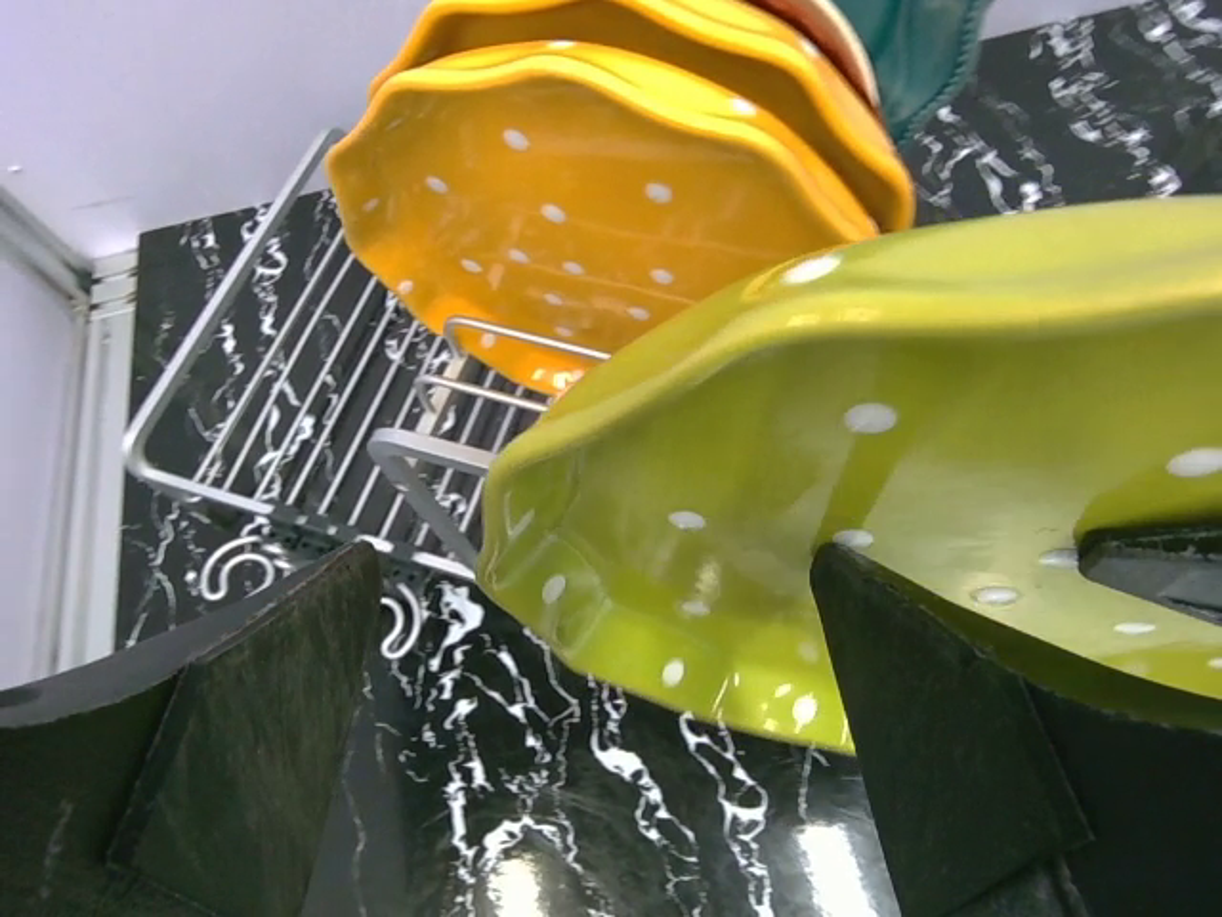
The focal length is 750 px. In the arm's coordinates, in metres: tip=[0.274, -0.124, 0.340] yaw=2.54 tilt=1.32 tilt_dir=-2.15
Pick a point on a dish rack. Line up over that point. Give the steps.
Dish rack: at (384, 453)
Going straight down, the gripper lands at: (603, 561)
Error right in the image: about -0.094 m
Error up in the image: about 0.080 m
Image right, in the arm's axes = (cos(yaw), sin(yaw)) = (cos(2.54), sin(2.54)) = (-0.824, 0.566)
Image up, in the arm's axes = (-sin(yaw), cos(yaw)) = (-0.566, -0.824)
Move = error right * image right + error up * image up = -0.094 * (-0.824, 0.566) + 0.080 * (-0.566, -0.824) = (0.032, -0.119) m
Goal = tip + move = (0.274, -0.124) + (0.032, -0.119) = (0.306, -0.243) m
Length of the move = sqrt(0.032^2 + (-0.119)^2) = 0.123 m
Lined up before moving (within 0.02 m)? 0.123 >= 0.02, so no
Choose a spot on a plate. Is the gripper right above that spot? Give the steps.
Plate: at (569, 191)
Going straight down, the gripper lands at: (603, 561)
Error right in the image: about -0.014 m
Error up in the image: about 0.125 m
Image right, in the arm's axes = (cos(yaw), sin(yaw)) = (cos(2.54), sin(2.54)) = (-0.824, 0.566)
Image up, in the arm's axes = (-sin(yaw), cos(yaw)) = (-0.566, -0.824)
Move = error right * image right + error up * image up = -0.014 * (-0.824, 0.566) + 0.125 * (-0.566, -0.824) = (-0.059, -0.111) m
Goal = tip + move = (0.274, -0.124) + (-0.059, -0.111) = (0.215, -0.235) m
Length of the move = sqrt((-0.059)^2 + (-0.111)^2) = 0.126 m
Lined up (within 0.02 m)? 0.126 >= 0.02, so no
